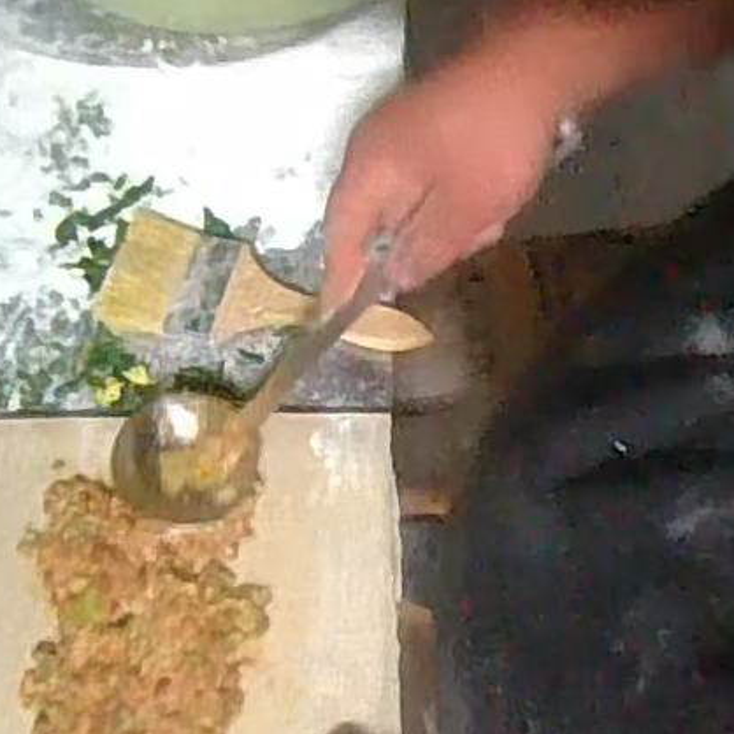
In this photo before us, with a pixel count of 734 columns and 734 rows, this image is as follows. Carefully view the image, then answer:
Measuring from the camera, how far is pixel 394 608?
1.805 ft

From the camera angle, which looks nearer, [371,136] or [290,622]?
[371,136]

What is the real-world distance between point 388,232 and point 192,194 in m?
0.235

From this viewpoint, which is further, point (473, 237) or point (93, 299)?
point (93, 299)

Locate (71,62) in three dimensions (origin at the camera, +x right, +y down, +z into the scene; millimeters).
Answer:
(-196, -202, 700)

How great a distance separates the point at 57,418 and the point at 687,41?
1.268 feet

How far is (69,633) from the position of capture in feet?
1.763

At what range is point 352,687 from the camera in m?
0.531

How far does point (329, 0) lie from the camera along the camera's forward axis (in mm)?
720

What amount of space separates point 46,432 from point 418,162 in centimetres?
27.2

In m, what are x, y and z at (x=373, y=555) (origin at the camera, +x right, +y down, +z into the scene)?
(0.004, 0.102, 0.558)

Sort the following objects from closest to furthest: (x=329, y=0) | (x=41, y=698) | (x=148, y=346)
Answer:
1. (x=41, y=698)
2. (x=148, y=346)
3. (x=329, y=0)

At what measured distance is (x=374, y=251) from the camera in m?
0.473

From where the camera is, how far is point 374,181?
1.546 feet

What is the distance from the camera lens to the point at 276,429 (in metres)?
0.584

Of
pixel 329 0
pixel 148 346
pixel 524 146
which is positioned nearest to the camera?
pixel 524 146

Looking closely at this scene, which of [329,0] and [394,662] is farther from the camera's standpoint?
[329,0]

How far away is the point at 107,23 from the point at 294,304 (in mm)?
276

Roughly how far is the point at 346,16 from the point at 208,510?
37.3 cm

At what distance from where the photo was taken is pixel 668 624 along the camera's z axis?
1.255ft

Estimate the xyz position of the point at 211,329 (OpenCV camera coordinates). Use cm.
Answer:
(-9.2, -2.2, 61.8)

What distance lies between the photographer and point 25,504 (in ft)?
1.877

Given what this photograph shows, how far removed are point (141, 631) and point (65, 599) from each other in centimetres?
4.6
